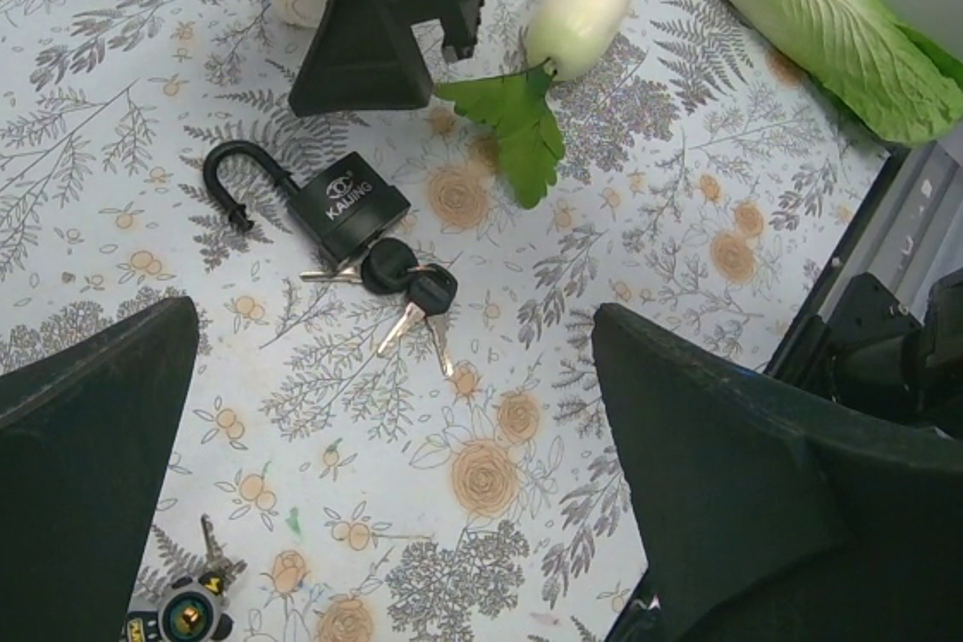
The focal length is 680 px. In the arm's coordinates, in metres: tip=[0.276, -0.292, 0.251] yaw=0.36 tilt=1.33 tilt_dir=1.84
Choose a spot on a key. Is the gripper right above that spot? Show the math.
Key: pixel (434, 288)
Going straight down, the gripper lands at: (250, 447)
Error right in the picture: about 0.095 m
Error up in the picture: about 0.090 m
Picture right, in the arm's axes = (cos(yaw), sin(yaw)) = (cos(0.36), sin(0.36)) = (0.936, 0.352)
Picture up, in the arm's axes = (-sin(yaw), cos(yaw)) = (-0.352, 0.936)
Move = error right * picture right + error up * picture up = 0.095 * (0.936, 0.352) + 0.090 * (-0.352, 0.936) = (0.057, 0.118) m
New position = tip + move = (0.276, -0.292) + (0.057, 0.118) = (0.333, -0.174) m
Distance to move = sqrt(0.057^2 + 0.118^2) = 0.131 m
Lined up (within 0.02 m)? 0.131 >= 0.02, so no
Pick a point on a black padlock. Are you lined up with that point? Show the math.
Black padlock: pixel (346, 207)
Going straight down, the gripper lands at: (250, 447)
Error right in the picture: about 0.037 m
Error up in the picture: about 0.127 m
Picture right, in the arm's axes = (cos(yaw), sin(yaw)) = (cos(0.36), sin(0.36)) = (0.936, 0.352)
Picture up, in the arm's axes = (-sin(yaw), cos(yaw)) = (-0.352, 0.936)
Move = error right * picture right + error up * picture up = 0.037 * (0.936, 0.352) + 0.127 * (-0.352, 0.936) = (-0.010, 0.132) m
New position = tip + move = (0.276, -0.292) + (-0.010, 0.132) = (0.266, -0.160) m
Distance to move = sqrt((-0.010)^2 + 0.132^2) = 0.132 m
Lined up (within 0.02 m)? 0.132 >= 0.02, so no
